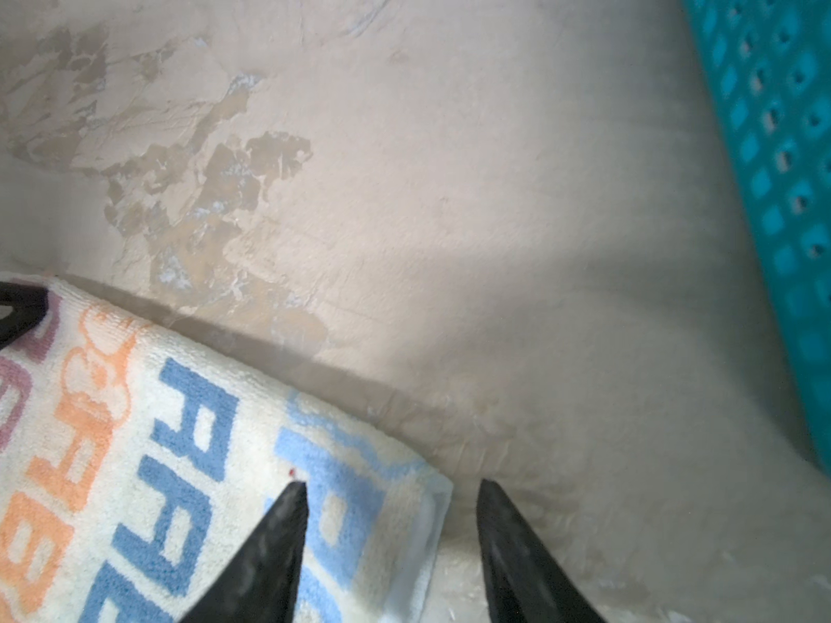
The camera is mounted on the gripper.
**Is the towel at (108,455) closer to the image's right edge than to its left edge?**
no

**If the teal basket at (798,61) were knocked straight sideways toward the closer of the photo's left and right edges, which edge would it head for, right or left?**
right

